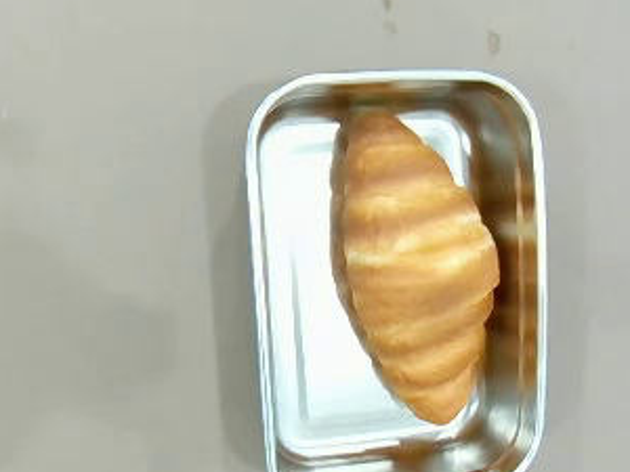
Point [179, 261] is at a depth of 34.9 cm.
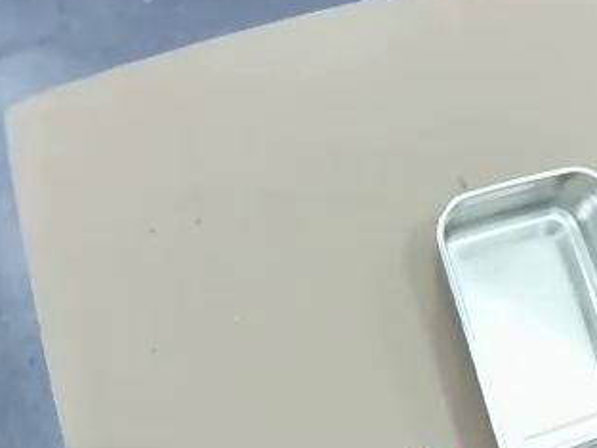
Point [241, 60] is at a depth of 52.3 cm.
